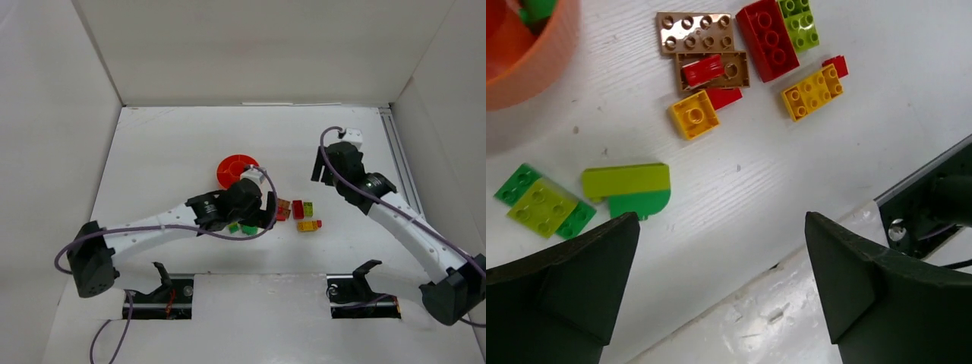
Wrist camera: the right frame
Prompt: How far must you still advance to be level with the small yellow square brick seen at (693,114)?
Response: about 4.8 inches

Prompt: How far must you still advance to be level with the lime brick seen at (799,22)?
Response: about 7.8 inches

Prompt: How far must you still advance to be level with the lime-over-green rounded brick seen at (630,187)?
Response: about 2.4 inches

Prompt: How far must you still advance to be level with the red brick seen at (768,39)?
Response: about 7.4 inches

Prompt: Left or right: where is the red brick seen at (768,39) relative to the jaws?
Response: right

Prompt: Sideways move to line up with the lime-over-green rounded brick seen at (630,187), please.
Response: left 2.8 inches

